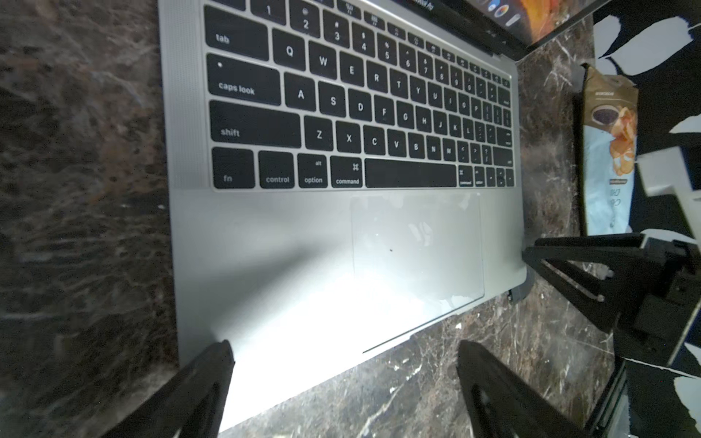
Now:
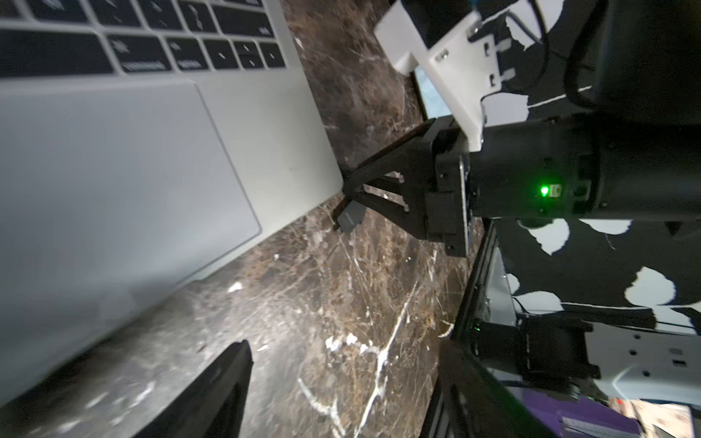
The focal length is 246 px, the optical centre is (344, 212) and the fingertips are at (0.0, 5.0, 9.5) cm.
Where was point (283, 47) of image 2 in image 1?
[515, 173]
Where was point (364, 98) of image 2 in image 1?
[543, 210]
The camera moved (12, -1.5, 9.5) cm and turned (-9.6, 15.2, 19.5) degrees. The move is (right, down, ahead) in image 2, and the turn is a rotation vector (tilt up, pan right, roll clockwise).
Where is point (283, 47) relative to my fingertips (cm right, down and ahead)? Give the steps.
Same point in image 1: (515, 173)
Lens distortion: small
Without the rotation = (515, 173) rotated by (9.6, -15.2, -19.5) degrees = (412, 96)
Disparity in x = 412 − 283 = 129 px
Pixels from centre = 412 − 344 = 68 px
Depth = (focal length × move right − pixels from centre × move ahead) ÷ disparity = (246 × 12 − 68 × 9.5) ÷ 129 = (2952 − 646) ÷ 129 = 2306 ÷ 129 = 17.9 cm
Right of the camera ≈ -4.4 cm
Down from the camera ≈ -11.3 cm
Offset = (right, down, depth) − fingertips = (-4.4, -11.3, 17.9) − (0.0, 5.0, 9.5) = (-4.4, -16.3, 8.4) cm
Between the fingers? no
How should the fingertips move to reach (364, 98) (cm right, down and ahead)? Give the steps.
Same point in image 1: (543, 210)
Lens distortion: small
Without the rotation = (543, 210) rotated by (9.6, -15.2, -19.5) degrees = (441, 123)
Disparity in x = 441 − 364 = 77 px
Pixels from centre = 441 − 344 = 97 px
Depth = (focal length × move right − pixels from centre × move ahead) ÷ disparity = (246 × 12 − 97 × 9.5) ÷ 77 = (2952 − 921.5) ÷ 77 = 2030.5 ÷ 77 = 26.4 cm
Right of the camera ≈ 2.2 cm
Down from the camera ≈ -11.5 cm
Offset = (right, down, depth) − fingertips = (2.2, -11.5, 26.4) − (0.0, 5.0, 9.5) = (2.2, -16.5, 16.9) cm
Between the fingers? no
